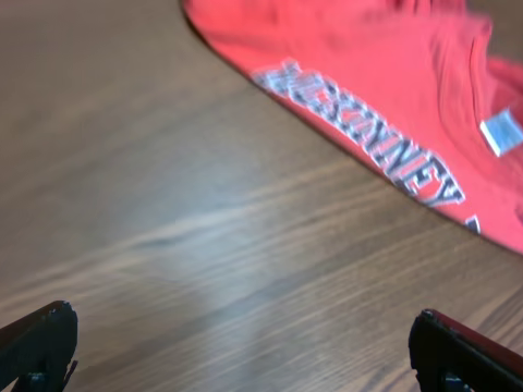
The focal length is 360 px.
**Up or down from the gripper's aim in the wrist cam: how far to the red cloth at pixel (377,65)?**
Approximately 3.6 centimeters up.

**The red cloth sits on which side of the fingers, left or right?**
That's right.

**How far left or right of the fingertips is the white tag?**
Around 23.8 centimeters to the right.

**how much further forward from the fingertips to the red cloth**
About 29.2 centimeters along the axis.

